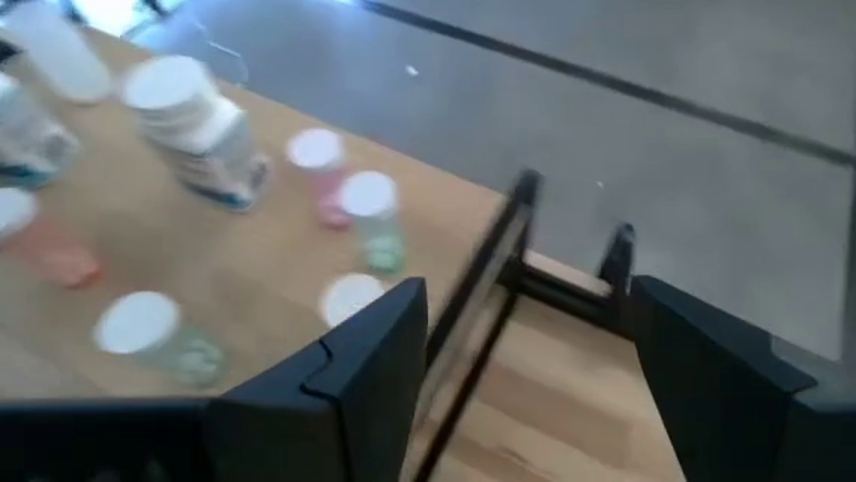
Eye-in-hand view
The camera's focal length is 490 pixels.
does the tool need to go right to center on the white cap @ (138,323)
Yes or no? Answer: No.
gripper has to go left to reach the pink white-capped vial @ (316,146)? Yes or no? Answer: Yes.
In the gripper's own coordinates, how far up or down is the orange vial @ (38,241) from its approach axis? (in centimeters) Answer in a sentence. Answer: The up/down offset of the orange vial @ (38,241) from the tool axis, in the gripper's frame, is 4 cm down.
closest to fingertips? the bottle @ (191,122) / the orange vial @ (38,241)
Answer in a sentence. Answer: Comparing distances from the fingertips to the bottle @ (191,122) and to the orange vial @ (38,241), the shorter one belongs to the bottle.
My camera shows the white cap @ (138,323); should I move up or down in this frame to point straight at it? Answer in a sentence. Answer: To line up on the white cap @ (138,323), the camera view shows the gripper should go down.
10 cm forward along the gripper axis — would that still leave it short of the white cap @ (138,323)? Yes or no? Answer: No.
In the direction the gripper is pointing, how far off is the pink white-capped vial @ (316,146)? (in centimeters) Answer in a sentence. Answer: Depth-wise, along the approach, the pink white-capped vial @ (316,146) lies in front of the fingers by 15 cm.
